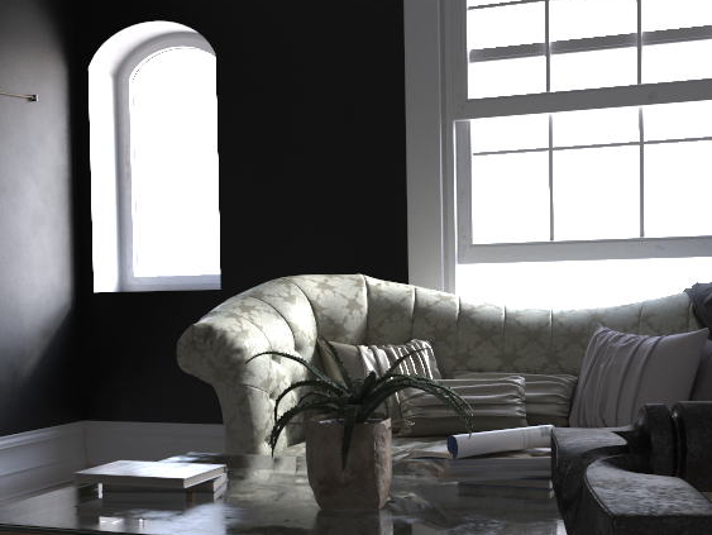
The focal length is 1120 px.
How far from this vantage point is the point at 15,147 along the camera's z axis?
6005 mm

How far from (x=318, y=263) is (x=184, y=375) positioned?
1.03 metres

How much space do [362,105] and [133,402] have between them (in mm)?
2144

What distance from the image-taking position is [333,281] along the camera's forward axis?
16.9 feet

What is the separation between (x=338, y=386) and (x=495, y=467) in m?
0.42

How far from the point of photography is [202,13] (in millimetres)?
6291

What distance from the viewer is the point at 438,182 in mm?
5677

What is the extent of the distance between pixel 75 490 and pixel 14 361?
133 inches

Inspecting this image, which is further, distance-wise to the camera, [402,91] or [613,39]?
[402,91]

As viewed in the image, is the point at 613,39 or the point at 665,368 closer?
the point at 665,368

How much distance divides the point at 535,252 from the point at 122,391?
2.52 metres

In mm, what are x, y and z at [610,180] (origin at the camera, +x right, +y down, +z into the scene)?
(1223, -417, 5502)

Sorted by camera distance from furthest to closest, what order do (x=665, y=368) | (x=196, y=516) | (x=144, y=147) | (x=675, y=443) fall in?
1. (x=144, y=147)
2. (x=665, y=368)
3. (x=196, y=516)
4. (x=675, y=443)

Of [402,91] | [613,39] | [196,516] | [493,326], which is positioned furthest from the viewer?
[402,91]

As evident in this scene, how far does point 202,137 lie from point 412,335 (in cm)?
223

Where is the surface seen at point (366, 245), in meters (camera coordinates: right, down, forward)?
(0.05, -0.11, 5.94)

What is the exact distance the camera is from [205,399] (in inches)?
246

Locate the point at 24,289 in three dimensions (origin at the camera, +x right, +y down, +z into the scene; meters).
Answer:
(-1.80, 0.12, 6.03)

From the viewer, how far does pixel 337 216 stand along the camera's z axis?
600 centimetres

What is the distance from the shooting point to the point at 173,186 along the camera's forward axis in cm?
672

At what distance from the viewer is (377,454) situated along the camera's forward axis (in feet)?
8.01

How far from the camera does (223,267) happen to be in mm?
6226

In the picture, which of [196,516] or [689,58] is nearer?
[196,516]
